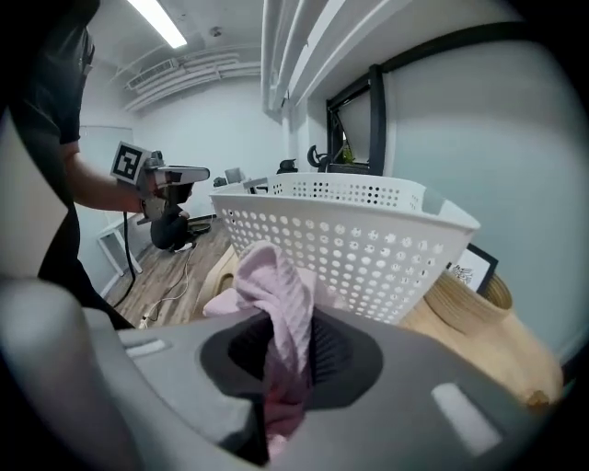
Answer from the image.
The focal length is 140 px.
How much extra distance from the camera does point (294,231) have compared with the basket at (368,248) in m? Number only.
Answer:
0.03
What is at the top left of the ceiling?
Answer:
It is a bright, long ceiling light.
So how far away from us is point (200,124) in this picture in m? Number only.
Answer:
1.94
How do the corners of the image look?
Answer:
Dark, with a fisheye-style vignette.
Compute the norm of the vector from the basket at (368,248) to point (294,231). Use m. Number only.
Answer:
0.08
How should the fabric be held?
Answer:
Grip it firmly so it doesn't slip.
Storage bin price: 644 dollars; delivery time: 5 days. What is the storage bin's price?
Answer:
644 dollars
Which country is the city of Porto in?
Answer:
Portugal
